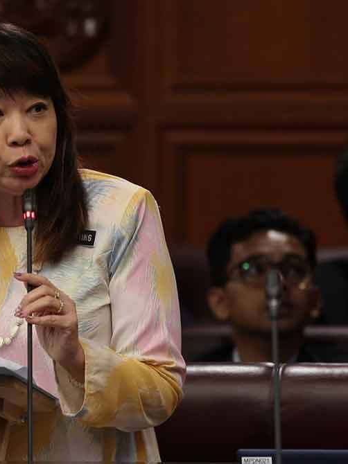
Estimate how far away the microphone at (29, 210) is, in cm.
778.8
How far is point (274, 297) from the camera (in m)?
7.716
